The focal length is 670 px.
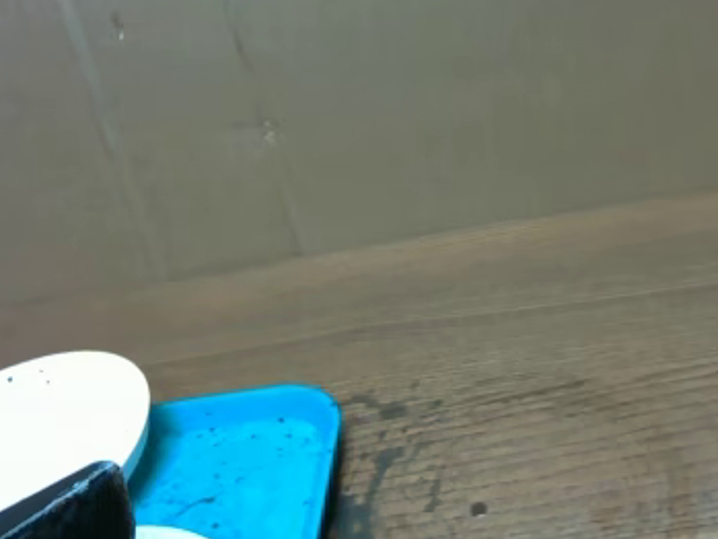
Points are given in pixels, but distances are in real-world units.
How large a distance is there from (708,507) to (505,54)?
0.392 meters

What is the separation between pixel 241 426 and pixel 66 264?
1.193 ft

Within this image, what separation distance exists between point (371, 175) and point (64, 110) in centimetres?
27.8

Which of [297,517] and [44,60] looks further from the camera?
[44,60]

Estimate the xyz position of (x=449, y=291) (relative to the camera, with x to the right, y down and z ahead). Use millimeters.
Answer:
(73, 17, 524)

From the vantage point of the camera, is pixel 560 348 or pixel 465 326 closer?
pixel 560 348

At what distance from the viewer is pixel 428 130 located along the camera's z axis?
1.928ft

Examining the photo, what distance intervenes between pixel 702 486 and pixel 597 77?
36.6 cm

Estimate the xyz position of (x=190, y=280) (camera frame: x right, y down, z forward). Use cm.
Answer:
(-16.0, 1.1, 67.1)

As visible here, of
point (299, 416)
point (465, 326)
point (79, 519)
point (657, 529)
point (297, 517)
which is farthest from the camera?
point (465, 326)

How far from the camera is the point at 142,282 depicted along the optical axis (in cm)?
69.5

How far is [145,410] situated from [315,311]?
0.174 m

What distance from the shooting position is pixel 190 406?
0.440 metres

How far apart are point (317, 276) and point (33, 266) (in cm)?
30.2

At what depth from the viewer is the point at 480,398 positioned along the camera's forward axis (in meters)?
0.400

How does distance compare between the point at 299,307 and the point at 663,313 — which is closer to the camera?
the point at 663,313

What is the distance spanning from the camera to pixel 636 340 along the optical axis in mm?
409

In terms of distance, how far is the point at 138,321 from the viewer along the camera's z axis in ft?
2.008

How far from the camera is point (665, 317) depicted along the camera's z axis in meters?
0.421

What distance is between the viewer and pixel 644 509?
0.296 meters

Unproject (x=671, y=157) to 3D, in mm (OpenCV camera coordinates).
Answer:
(280, -100, 564)

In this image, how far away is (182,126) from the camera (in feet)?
2.034

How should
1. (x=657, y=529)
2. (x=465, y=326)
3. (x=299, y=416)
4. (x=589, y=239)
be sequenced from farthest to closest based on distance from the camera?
(x=589, y=239) → (x=465, y=326) → (x=299, y=416) → (x=657, y=529)
